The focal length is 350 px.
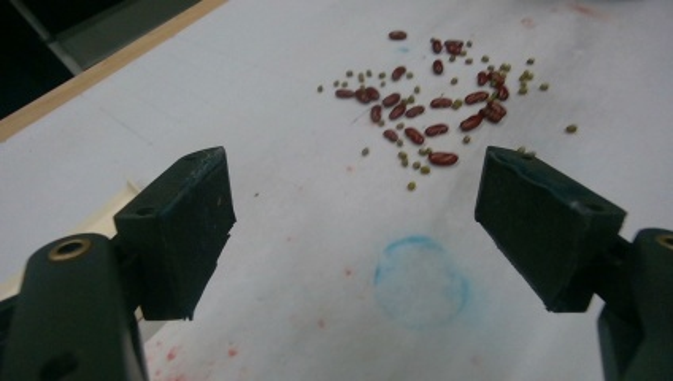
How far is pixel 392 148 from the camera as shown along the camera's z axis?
0.231 m

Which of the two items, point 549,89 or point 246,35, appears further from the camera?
point 246,35

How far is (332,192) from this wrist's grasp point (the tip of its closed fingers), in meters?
0.110

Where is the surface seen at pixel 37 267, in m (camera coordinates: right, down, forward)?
(-0.056, 0.014, 0.064)

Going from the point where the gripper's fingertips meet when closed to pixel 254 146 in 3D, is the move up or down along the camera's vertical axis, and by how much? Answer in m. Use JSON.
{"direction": "up", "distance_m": 0.028}

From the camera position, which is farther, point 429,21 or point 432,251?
point 429,21

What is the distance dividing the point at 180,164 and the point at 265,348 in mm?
111

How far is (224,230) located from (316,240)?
101 millimetres

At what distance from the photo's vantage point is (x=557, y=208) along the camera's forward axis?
0.253 ft

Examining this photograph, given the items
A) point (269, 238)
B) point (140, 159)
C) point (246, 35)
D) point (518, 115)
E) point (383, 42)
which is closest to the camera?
point (269, 238)

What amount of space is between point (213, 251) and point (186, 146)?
0.206m

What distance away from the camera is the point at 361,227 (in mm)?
198

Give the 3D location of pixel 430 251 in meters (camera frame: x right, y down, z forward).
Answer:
(0.050, 0.032, 0.182)

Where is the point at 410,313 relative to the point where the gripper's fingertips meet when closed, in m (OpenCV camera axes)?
(0.031, 0.063, 0.057)

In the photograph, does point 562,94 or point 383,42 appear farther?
point 383,42

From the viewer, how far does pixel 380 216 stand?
0.200 meters

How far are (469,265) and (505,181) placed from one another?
91 millimetres

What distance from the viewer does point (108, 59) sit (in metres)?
0.447

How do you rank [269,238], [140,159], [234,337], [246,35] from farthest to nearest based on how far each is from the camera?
[246,35] → [140,159] → [269,238] → [234,337]

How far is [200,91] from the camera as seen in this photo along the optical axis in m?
0.319

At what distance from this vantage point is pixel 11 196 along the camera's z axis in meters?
0.277

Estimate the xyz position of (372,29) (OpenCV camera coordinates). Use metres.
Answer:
(0.034, -0.155, 0.330)

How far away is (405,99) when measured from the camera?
254 mm

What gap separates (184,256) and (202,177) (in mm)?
21

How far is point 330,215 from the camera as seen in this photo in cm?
20.8

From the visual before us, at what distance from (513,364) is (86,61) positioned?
1.813m

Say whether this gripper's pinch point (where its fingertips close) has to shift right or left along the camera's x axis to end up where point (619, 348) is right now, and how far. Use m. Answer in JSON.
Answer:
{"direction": "right", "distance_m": 0.049}
